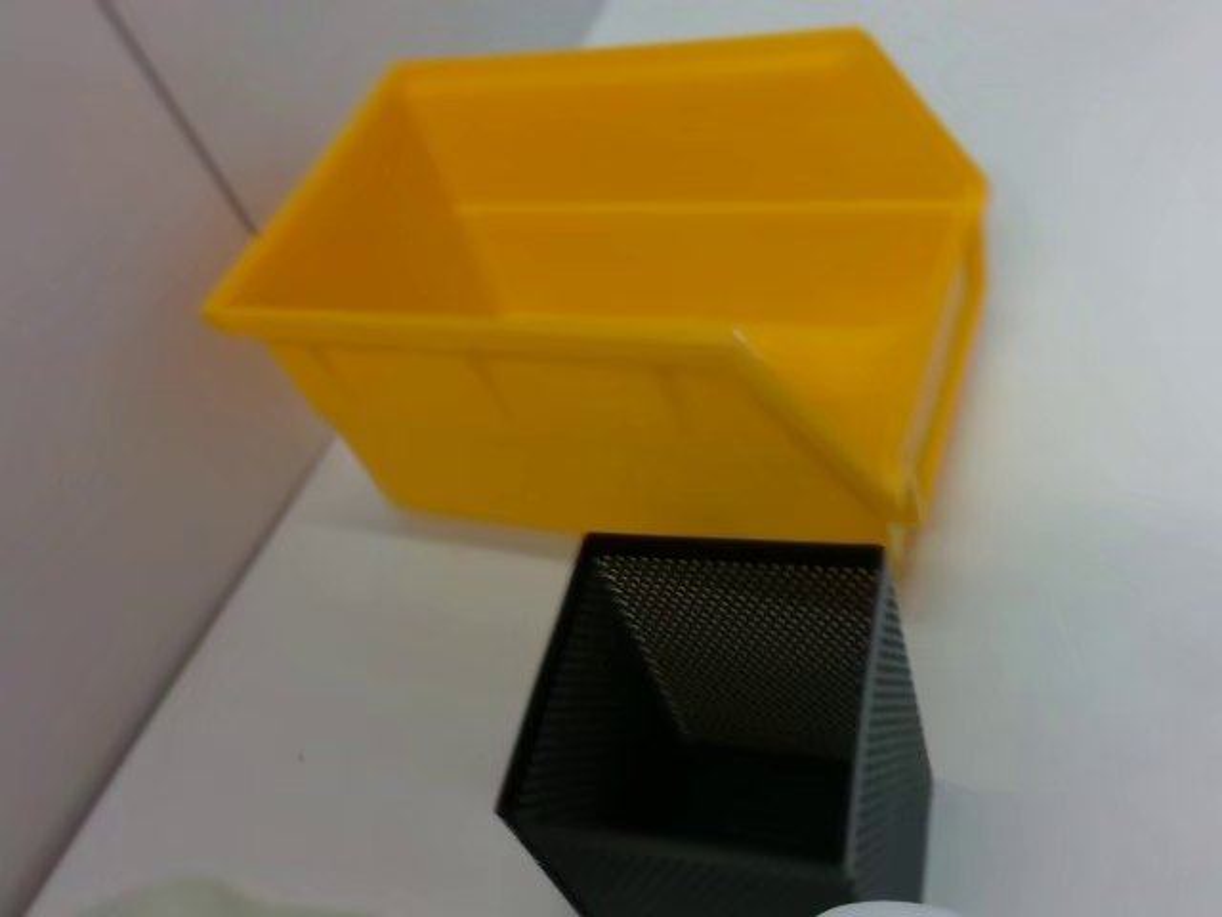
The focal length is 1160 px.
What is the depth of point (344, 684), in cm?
41.8
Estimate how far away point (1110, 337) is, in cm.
42.0
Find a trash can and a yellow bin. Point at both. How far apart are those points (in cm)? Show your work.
Trash can: pixel (718, 763), depth ≈ 35.1 cm
Yellow bin: pixel (625, 287), depth ≈ 47.7 cm
Offset across the image ≈ 16.5 cm
Depth offset = 47.7 − 35.1 = 12.6 cm
Distance = √(offset across the image² + depth offset²) = √(16.5² + 12.6²) = 20.8 cm
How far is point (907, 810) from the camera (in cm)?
28.5
